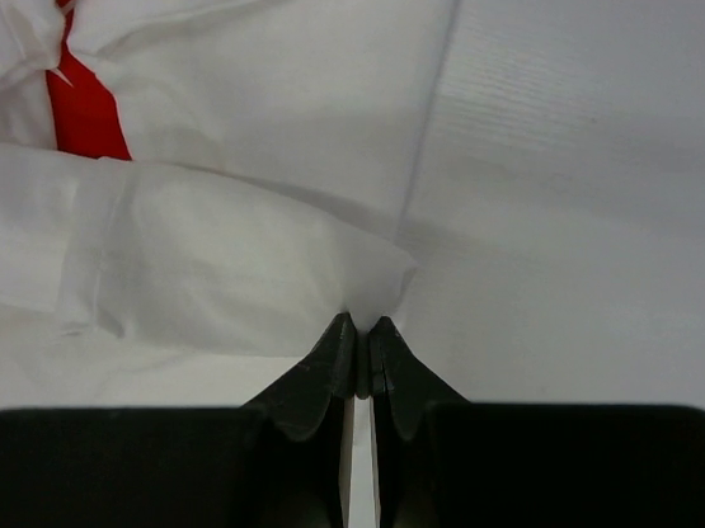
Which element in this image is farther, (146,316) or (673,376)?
(673,376)

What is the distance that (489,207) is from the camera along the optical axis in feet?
0.660

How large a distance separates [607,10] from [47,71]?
19.9 centimetres

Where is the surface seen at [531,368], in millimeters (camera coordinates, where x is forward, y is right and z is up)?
(232, 84, -49)

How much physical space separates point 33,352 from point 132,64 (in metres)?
0.132

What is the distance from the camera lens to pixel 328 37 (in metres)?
0.173

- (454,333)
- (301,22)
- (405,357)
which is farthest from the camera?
(454,333)

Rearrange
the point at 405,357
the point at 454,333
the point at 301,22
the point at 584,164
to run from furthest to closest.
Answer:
the point at 454,333
the point at 584,164
the point at 301,22
the point at 405,357

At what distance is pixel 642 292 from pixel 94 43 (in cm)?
23.6

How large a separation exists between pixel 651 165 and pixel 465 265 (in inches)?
3.30

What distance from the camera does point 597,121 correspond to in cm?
18.9

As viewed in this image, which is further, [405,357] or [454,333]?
[454,333]

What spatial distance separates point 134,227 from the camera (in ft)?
0.573

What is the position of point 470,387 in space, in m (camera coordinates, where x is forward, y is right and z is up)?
(0.237, 0.056, -0.059)

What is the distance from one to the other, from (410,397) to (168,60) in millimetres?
145

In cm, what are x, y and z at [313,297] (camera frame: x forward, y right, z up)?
(17.1, -1.3, -1.1)

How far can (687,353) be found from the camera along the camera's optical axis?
23.5 centimetres

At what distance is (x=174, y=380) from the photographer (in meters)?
0.226

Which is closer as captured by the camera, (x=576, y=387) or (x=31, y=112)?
(x=31, y=112)

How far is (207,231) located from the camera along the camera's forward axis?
0.572 feet

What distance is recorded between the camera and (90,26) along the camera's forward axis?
0.159m

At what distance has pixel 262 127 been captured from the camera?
18.1 cm

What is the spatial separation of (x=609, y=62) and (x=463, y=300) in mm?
107
